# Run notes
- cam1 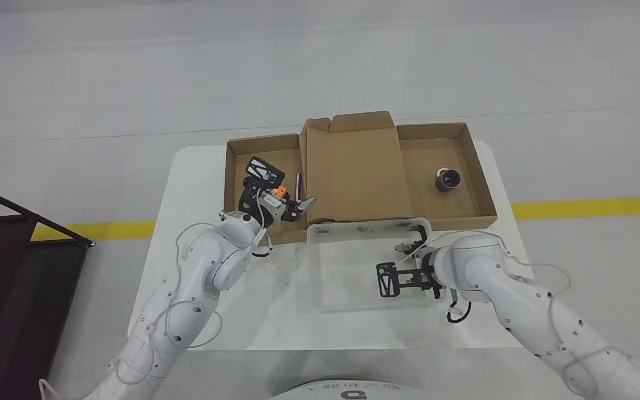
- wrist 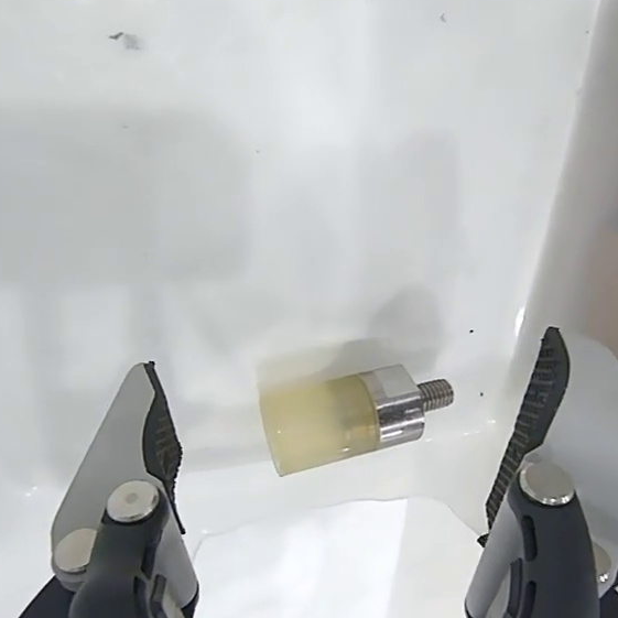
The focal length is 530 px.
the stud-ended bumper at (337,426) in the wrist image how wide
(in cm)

approx. 2.5 centimetres

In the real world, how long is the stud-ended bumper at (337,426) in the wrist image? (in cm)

approx. 6.1 centimetres

